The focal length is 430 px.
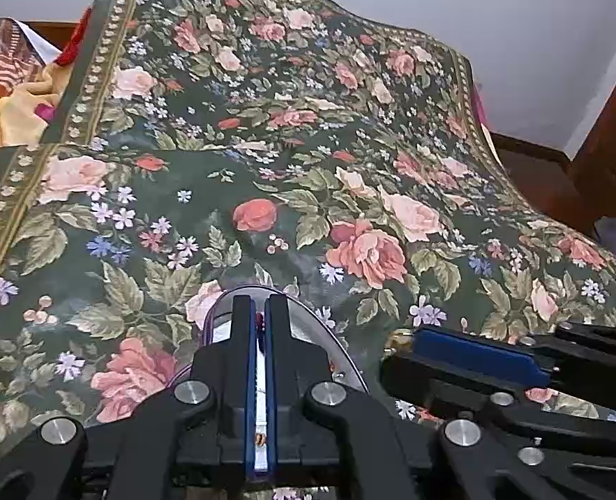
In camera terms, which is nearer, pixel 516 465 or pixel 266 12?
pixel 516 465

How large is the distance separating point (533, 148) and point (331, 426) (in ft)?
7.807

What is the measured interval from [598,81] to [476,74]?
2.777 feet

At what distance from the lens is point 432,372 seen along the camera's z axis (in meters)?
0.139

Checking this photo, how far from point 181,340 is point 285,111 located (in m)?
0.350

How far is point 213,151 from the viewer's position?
12.25 inches

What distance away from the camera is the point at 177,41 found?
19.98 inches

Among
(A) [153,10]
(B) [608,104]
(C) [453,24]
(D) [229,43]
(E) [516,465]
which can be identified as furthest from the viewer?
(B) [608,104]

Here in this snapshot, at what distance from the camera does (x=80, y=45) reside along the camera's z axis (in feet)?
1.500

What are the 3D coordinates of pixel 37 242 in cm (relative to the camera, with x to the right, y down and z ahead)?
(-15.6, -0.1, 21.4)

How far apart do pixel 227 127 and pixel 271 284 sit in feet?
0.959

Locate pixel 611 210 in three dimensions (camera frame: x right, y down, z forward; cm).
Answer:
(148.5, -13.7, 169.9)

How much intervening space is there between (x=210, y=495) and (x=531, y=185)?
2063 mm

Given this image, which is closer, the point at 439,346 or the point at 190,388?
the point at 190,388

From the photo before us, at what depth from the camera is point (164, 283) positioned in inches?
9.23

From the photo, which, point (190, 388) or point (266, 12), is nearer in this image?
point (190, 388)

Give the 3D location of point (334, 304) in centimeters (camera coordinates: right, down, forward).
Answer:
(1.6, 3.2, 25.3)

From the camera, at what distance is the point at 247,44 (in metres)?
0.595

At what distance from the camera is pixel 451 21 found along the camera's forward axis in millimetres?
1448

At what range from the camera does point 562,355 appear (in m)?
0.144

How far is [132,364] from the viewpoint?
0.638ft

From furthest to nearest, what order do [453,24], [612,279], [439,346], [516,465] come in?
[453,24] → [612,279] → [439,346] → [516,465]

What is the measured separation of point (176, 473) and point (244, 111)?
19.27 inches
